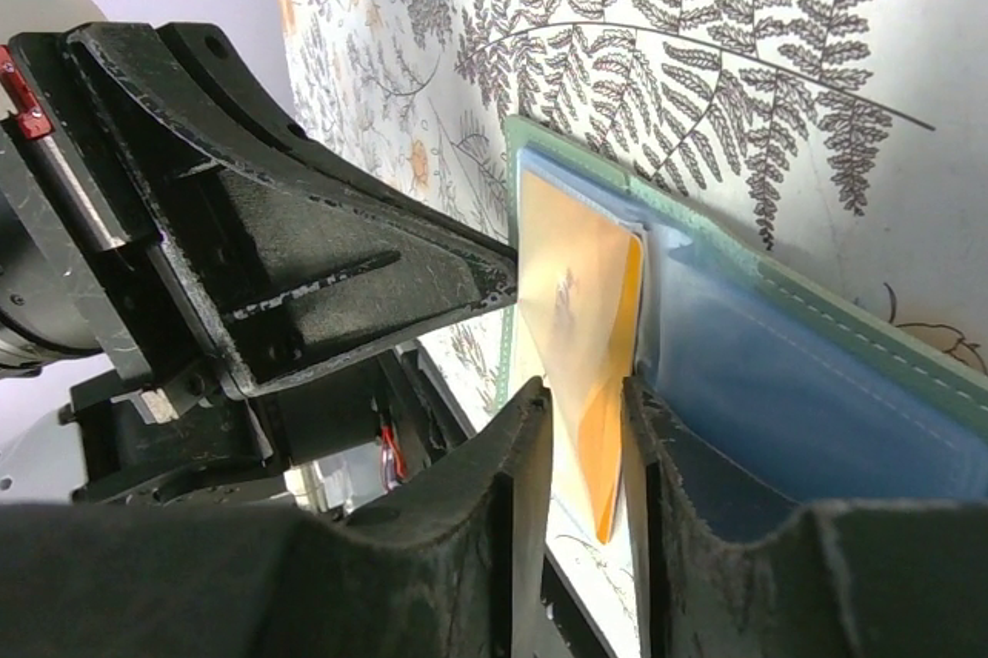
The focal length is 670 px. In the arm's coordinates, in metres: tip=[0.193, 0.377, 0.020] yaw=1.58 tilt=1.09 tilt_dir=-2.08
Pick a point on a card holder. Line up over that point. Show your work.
Card holder: at (854, 415)
Where the gripper would land: (645, 370)
Gap right in the picture ≈ 0.059 m
Gap up in the picture ≈ 0.021 m (as if seen from straight overhead; perspective puts the point's pixel below the landing spot)
Picture right, in the arm's axes = (cos(yaw), sin(yaw)) = (cos(1.58), sin(1.58)) = (-0.009, 1.000)
Picture up, in the arm's axes = (-sin(yaw), cos(yaw)) = (-1.000, -0.009)
Move = gap right * picture right + gap up * picture up = 0.059 * (-0.009, 1.000) + 0.021 * (-1.000, -0.009) = (-0.022, 0.059) m
Target = tip + move = (0.193, 0.377) + (-0.022, 0.059) = (0.171, 0.436) m
Length of the move = sqrt((-0.022)^2 + 0.059^2) = 0.063 m
Lined up before moving (within 0.02 m)? 0.063 >= 0.02, so no
